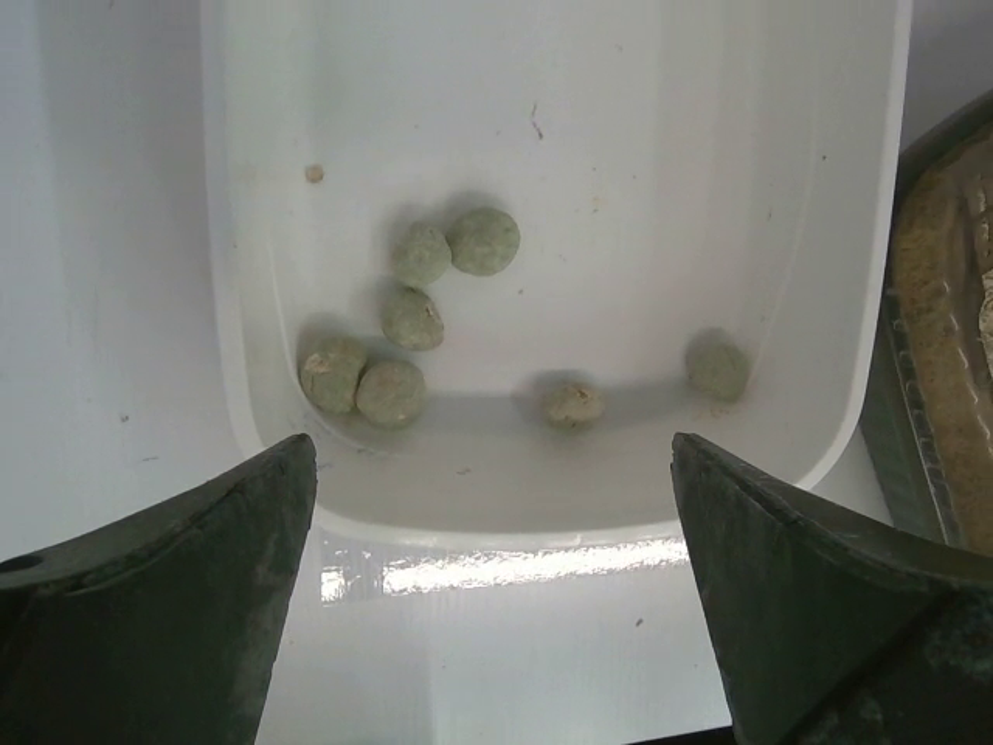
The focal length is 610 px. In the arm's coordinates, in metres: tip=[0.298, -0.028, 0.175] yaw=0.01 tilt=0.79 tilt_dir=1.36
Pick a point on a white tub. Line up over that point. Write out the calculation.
White tub: pixel (688, 155)
Spot straight below the gripper: (428, 376)
Offset right in the image ≈ 0.140 m
Offset up in the image ≈ 0.114 m
Image right, in the arm's axes = (cos(yaw), sin(yaw)) = (cos(0.01), sin(0.01)) = (1.000, 0.010)
Image up, in the arm's axes = (-sin(yaw), cos(yaw)) = (-0.010, 1.000)
Move = offset right × image right + offset up × image up = 0.140 × (1.000, 0.010) + 0.114 × (-0.010, 1.000) = (0.139, 0.115) m
New position = tip + move = (0.298, -0.028) + (0.139, 0.115) = (0.437, 0.087) m
Distance to move = √(0.139² + 0.115²) = 0.180 m
Lined up already (within 0.02 m)? 0.180 ≥ 0.02, so no
